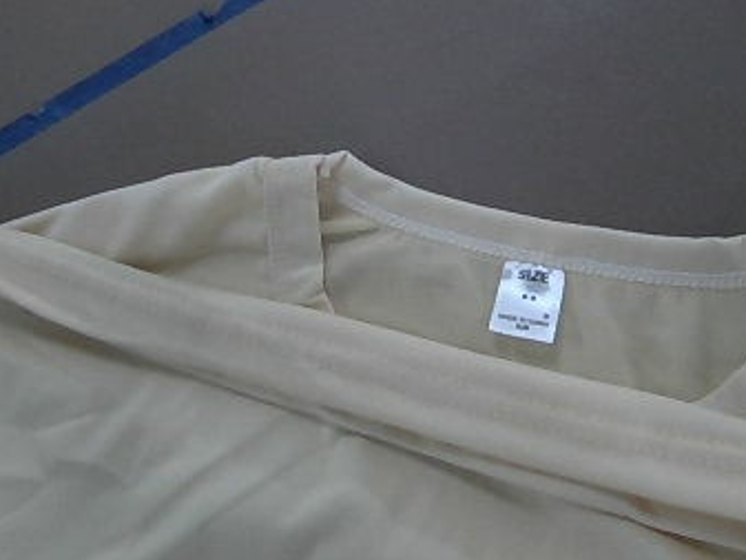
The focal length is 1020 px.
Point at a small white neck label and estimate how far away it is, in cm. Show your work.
Pixel: (530, 299)
Edges: (521, 337), (535, 265)
Size in pixels = √((535 − 521)² + (337 − 265)²) = 73 px
Real size ≈ 2.4 cm
Depth = focal length × real size ÷ size in pixels = 1020 × 2.4 ÷ 73 = 33.5 cm
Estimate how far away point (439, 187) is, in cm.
34.5
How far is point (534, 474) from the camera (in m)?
0.313
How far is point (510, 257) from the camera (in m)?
0.334
